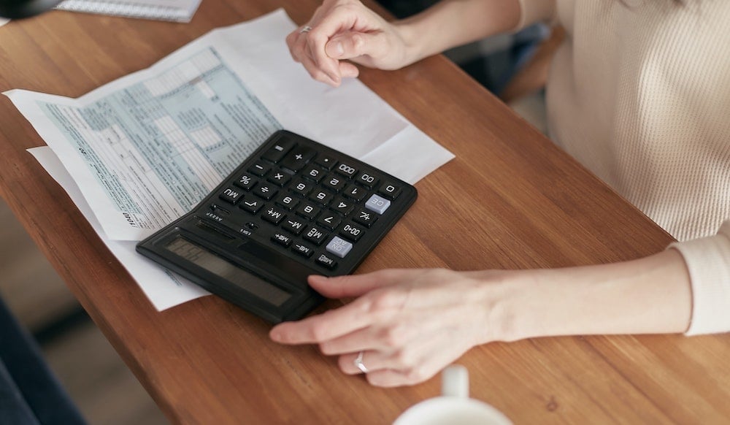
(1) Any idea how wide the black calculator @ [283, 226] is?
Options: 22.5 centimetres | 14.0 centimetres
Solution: 14.0 centimetres
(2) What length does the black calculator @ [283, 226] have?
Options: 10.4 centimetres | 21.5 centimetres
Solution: 21.5 centimetres
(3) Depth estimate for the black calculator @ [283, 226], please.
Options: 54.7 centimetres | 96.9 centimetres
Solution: 96.9 centimetres
